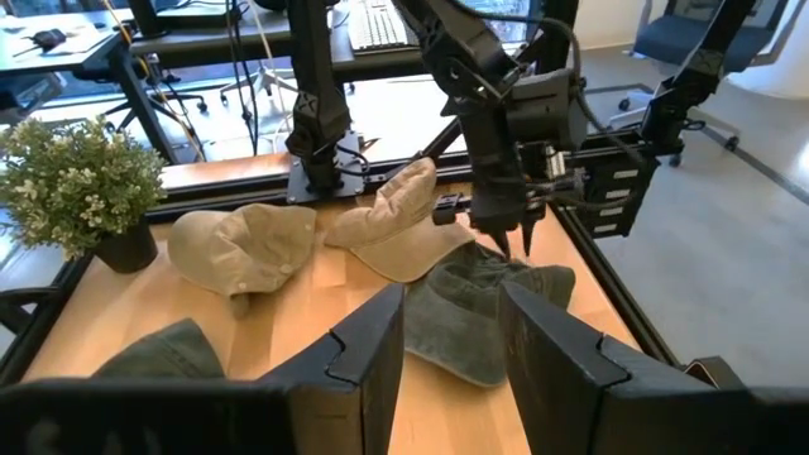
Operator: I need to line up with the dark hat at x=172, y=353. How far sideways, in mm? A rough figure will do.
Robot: Left: 267 mm
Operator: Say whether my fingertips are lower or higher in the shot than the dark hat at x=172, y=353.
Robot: Higher
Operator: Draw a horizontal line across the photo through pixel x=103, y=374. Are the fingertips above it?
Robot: Yes
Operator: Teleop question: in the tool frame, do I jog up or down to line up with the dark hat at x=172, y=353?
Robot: Down
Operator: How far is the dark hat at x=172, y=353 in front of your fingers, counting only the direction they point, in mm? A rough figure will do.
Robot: 272 mm
